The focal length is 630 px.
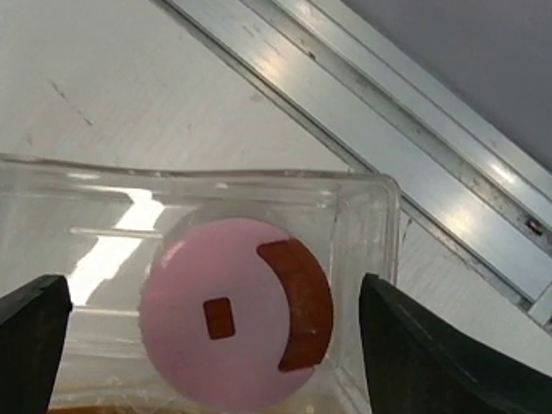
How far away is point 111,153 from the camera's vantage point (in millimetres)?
257

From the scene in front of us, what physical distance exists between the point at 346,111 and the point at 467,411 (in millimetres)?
209

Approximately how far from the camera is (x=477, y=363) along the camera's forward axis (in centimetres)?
9.6

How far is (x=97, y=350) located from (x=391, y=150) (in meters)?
0.15

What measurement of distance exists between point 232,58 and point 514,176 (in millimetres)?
136

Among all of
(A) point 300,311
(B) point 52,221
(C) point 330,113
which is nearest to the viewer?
(A) point 300,311

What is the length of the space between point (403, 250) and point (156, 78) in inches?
4.90

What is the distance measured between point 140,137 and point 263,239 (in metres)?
0.13

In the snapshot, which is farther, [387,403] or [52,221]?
[52,221]

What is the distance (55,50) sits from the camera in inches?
10.15

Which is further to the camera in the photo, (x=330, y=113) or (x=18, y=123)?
(x=330, y=113)

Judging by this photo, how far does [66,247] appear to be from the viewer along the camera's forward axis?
0.25m

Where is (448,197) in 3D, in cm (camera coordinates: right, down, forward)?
(7.5, -0.4, 28.1)

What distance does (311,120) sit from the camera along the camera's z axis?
0.28 meters

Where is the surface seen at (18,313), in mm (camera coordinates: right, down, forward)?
(-49, 20, 118)

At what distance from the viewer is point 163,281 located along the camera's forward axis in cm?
14.7

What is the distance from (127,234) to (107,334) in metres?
0.04

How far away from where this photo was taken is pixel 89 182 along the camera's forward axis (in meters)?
0.26

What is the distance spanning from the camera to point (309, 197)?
26.2cm

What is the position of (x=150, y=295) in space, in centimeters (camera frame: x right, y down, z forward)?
(-3.0, 2.1, 14.6)

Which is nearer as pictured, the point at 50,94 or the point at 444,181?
the point at 50,94

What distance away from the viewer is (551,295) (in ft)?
0.93

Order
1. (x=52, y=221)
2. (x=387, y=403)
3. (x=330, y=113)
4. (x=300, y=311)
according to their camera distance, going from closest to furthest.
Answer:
(x=387, y=403), (x=300, y=311), (x=52, y=221), (x=330, y=113)
